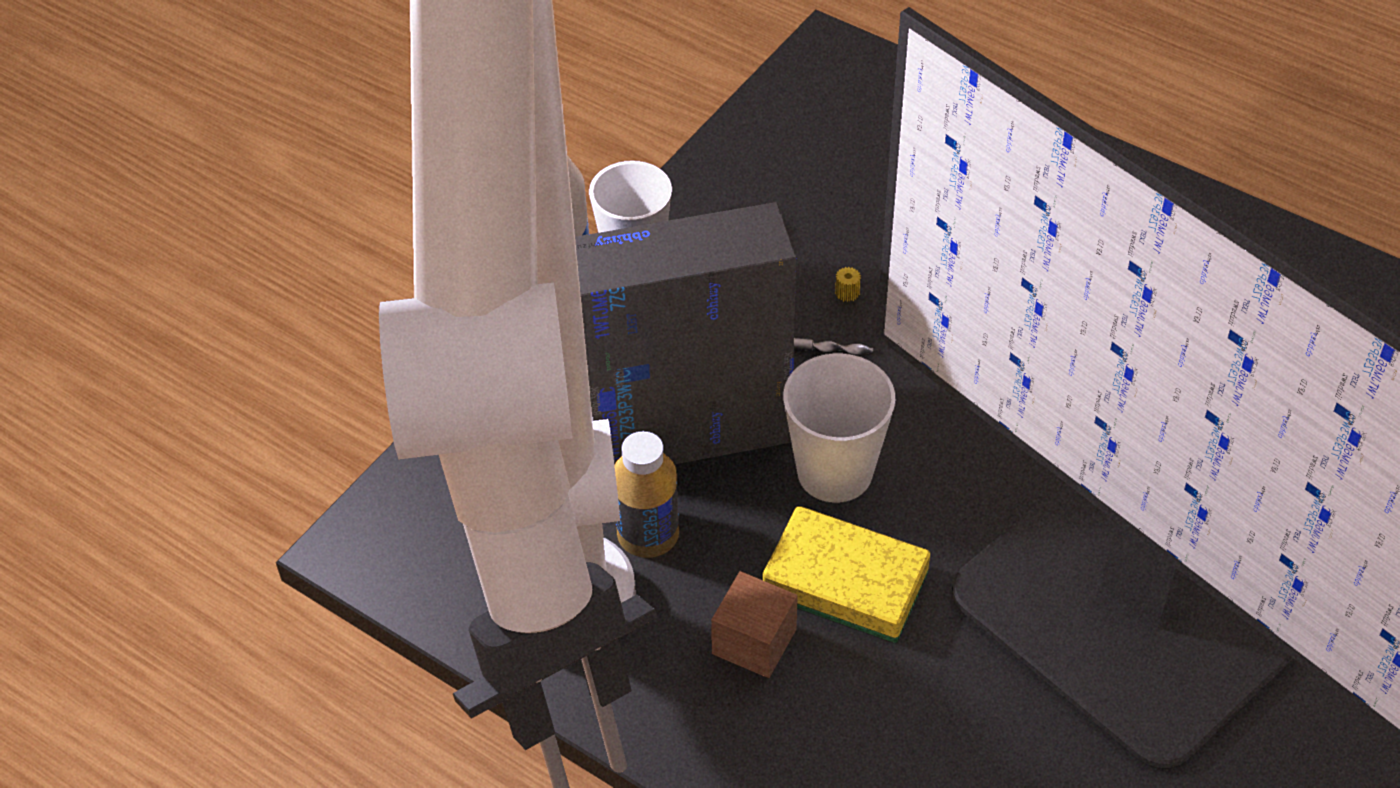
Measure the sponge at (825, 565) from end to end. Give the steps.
Actual size ≈ 11.2 cm
Edges: (776, 548), (916, 598)
Size in the image = √((916 − 776)² + (598 − 548)²) = 149 px
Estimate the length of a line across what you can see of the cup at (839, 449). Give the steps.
Actual size ≈ 11.5 cm
Edges: (839, 354), (839, 501)
Size in the image = 501 − 354 = 147 px
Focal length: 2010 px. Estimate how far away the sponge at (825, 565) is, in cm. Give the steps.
Depth = focal length × actual size ÷ size in the image = 2010 × 11.2 ÷ 149 = 151.1 cm
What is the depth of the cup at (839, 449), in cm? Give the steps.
Depth = focal length × actual size ÷ size in the image = 2010 × 11.5 ÷ 147 = 157.2 cm
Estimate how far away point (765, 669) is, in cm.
147.4
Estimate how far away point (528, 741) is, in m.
0.994
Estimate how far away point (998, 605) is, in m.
1.505
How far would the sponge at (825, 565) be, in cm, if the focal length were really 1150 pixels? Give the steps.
Depth = focal length × actual size ÷ size in the image = 1150 × 11.2 ÷ 149 = 86.4 cm
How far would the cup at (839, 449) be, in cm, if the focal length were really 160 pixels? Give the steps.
Depth = focal length × actual size ÷ size in the image = 160 × 11.5 ÷ 147 = 12.5 cm
